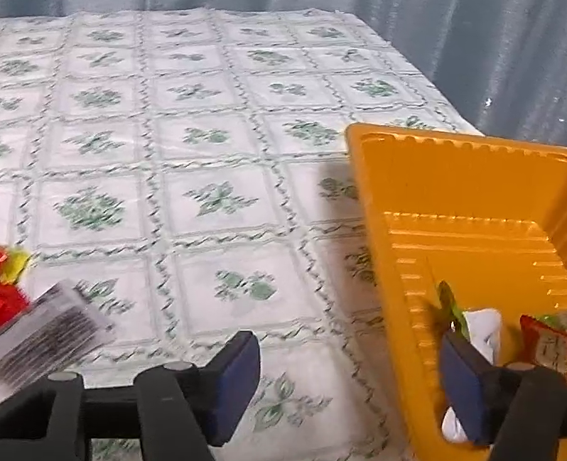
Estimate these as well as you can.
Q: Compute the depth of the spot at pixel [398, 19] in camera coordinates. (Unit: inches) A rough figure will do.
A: The depth is 36 inches.
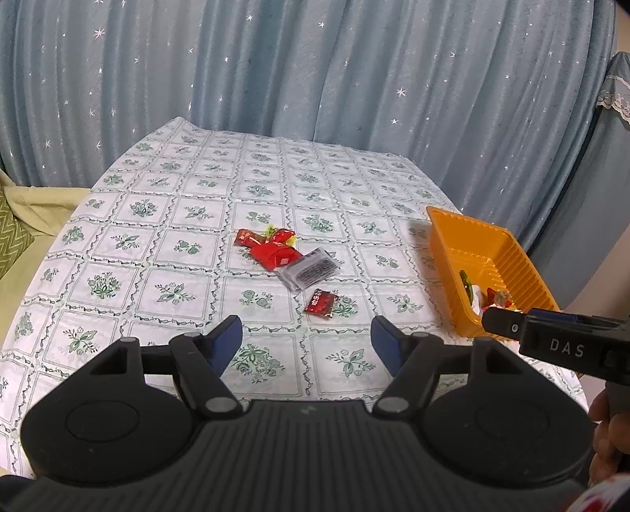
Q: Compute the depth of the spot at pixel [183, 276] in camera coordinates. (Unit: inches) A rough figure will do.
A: The depth is 14 inches.
